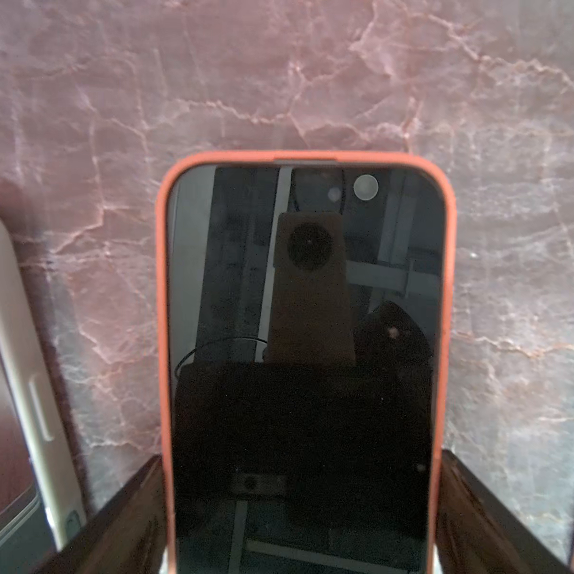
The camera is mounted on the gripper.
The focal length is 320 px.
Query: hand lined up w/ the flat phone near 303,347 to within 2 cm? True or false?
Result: false
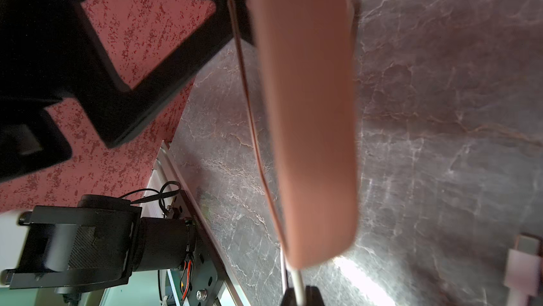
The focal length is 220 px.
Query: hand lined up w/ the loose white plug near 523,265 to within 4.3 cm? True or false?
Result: false
